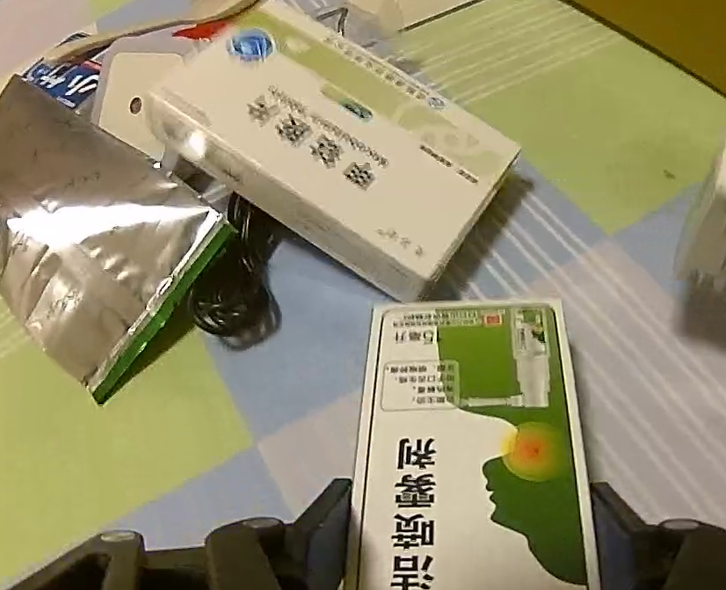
Question: How far does the camera sit from point (552,341)?
Answer: 14.6 cm.

Question: From this vantage point, how far off is point (674,142)?
Answer: 25.6 cm.

Question: Compute the depth of point (362,200) in camera coordinates.
Answer: 20.9 cm.

Question: Next, the distance between point (552,341) and point (233,36).
Answer: 16.4 cm.

